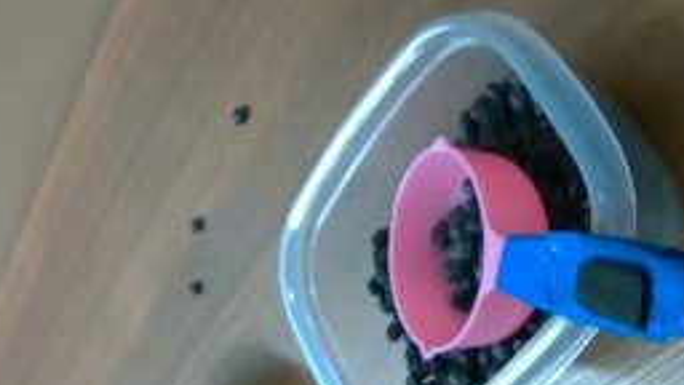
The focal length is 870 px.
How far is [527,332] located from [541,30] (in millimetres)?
122

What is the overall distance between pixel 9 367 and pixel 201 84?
41.1 centimetres

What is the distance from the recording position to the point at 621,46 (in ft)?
1.033

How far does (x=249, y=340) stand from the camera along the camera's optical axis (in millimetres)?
524

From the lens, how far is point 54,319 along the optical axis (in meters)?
0.743

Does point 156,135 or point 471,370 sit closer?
point 471,370

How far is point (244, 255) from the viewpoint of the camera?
52.2 centimetres

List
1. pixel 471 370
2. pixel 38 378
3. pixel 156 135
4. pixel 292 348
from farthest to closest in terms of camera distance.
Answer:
pixel 38 378, pixel 156 135, pixel 292 348, pixel 471 370

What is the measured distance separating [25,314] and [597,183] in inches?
25.77

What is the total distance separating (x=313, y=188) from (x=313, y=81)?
0.435 ft

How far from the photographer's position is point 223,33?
529 mm

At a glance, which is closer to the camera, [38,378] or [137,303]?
[137,303]

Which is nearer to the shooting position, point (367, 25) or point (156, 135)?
point (367, 25)

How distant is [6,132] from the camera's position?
27.60 inches

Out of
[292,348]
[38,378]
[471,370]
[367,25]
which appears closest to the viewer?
[471,370]

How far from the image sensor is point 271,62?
0.494 m

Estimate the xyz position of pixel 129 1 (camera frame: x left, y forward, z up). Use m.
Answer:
(0.137, 0.618, 0.127)

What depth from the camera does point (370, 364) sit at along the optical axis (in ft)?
1.151

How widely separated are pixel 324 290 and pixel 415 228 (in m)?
0.048

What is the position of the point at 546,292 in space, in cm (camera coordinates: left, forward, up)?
(-5.9, 24.5, -2.9)

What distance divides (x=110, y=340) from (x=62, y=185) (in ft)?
0.435

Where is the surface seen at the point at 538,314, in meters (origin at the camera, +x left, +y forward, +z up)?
(-0.073, 0.313, -0.045)

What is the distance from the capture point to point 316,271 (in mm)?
363
